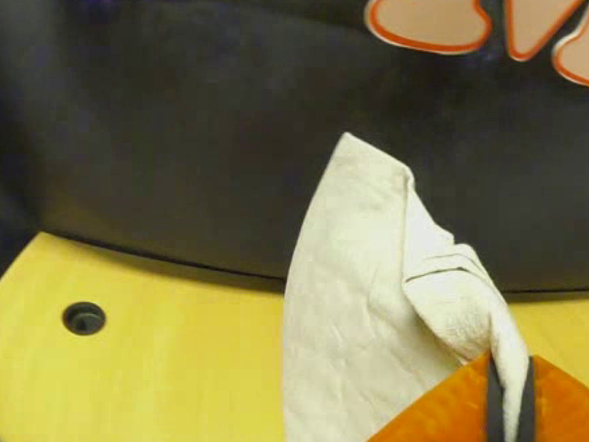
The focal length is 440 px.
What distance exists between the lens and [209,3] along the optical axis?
324 mm

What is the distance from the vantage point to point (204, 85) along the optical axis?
0.366 m

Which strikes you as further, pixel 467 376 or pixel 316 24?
pixel 316 24

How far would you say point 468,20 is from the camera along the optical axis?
30.9 centimetres

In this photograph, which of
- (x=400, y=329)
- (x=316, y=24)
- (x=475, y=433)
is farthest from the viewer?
(x=316, y=24)

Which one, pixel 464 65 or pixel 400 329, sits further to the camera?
pixel 464 65

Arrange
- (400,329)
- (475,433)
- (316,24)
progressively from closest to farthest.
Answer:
(475,433)
(400,329)
(316,24)

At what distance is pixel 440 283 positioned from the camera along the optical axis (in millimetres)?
133

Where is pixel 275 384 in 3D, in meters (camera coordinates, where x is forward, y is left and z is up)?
(0.386, 0.034, -0.169)

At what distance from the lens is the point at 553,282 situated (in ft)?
1.611

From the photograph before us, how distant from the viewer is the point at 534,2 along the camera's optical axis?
0.286 m

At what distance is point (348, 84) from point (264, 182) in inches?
5.16

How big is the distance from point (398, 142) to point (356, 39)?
116 mm

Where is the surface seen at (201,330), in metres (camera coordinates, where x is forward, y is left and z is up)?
(0.440, 0.109, -0.126)

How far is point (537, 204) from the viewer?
16.56 inches

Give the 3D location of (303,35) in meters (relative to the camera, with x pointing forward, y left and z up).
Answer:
(0.338, 0.005, 0.171)

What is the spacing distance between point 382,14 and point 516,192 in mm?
256

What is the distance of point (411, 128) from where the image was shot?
1.246 feet

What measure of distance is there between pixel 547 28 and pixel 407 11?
5.21 inches

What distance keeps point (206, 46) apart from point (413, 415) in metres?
0.347

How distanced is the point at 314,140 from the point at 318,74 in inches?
2.69

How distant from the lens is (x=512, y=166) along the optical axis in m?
0.395

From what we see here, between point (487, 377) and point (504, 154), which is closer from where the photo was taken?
point (487, 377)
